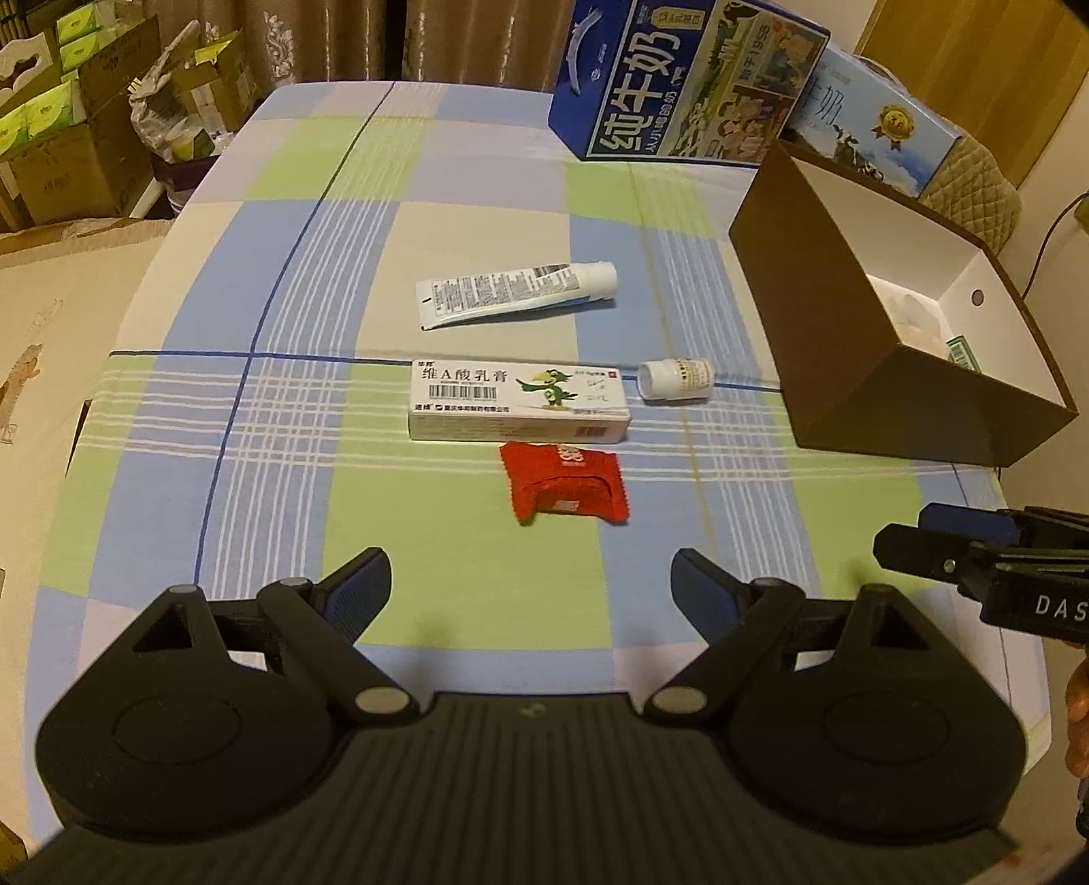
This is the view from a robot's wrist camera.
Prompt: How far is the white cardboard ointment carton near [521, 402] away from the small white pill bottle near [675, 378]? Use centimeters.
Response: 10.6 centimeters

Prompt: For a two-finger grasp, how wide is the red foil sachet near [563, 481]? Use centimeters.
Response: 3.7 centimeters

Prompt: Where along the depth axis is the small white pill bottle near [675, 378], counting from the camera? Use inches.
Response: 12.6 inches

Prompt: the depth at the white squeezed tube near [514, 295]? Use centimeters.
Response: 34.4 centimeters

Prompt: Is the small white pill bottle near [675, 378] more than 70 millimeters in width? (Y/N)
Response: N

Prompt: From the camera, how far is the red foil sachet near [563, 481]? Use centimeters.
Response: 26.9 centimeters

